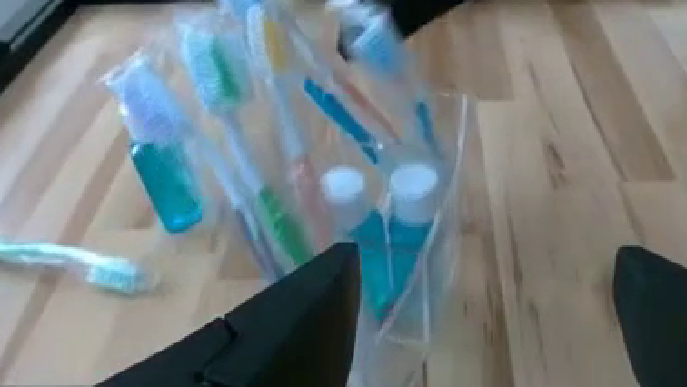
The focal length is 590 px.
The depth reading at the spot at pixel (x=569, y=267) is 34.0 cm.
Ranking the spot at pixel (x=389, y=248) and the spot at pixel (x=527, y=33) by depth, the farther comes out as the spot at pixel (x=527, y=33).
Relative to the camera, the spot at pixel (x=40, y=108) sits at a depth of 53.8 cm.
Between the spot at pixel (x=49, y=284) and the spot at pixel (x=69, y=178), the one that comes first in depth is the spot at pixel (x=49, y=284).
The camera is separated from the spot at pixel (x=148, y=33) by 61.9 cm.
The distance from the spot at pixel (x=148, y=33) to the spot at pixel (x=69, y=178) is 21.6 cm.
